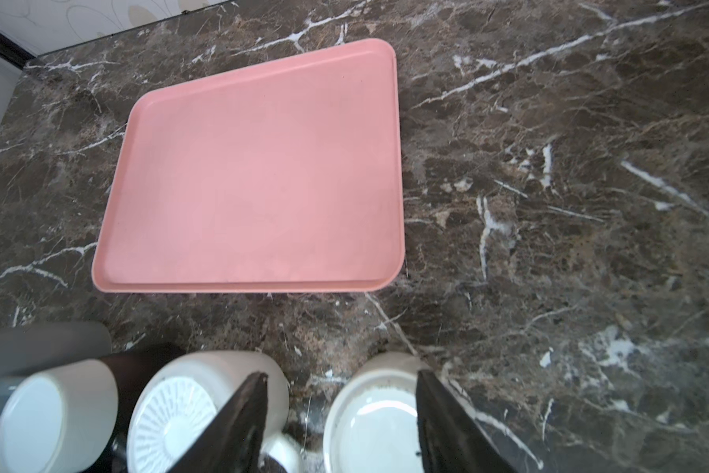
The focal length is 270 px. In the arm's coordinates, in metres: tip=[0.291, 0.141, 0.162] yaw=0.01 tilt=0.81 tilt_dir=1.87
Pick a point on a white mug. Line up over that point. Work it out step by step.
White mug: at (175, 418)
Going straight down, the gripper lands at: (387, 347)
Error right in the picture ≈ -0.130 m
Error up in the picture ≈ -0.036 m
Picture right, in the arm's axes = (cos(yaw), sin(yaw)) = (cos(0.01), sin(0.01)) = (1.000, 0.010)
Picture up, in the arm's axes = (-sin(yaw), cos(yaw)) = (-0.010, 1.000)
Move = error right × picture right + error up × picture up = -0.130 × (1.000, 0.010) + (-0.036) × (-0.010, 1.000) = (-0.130, -0.037) m
New position = tip + move = (0.291, 0.141) + (-0.130, -0.037) = (0.161, 0.104) m
Distance to move = √((-0.130)² + (-0.037)²) = 0.135 m
Lined up to begin with (within 0.02 m)? 0.135 ≥ 0.02, so no
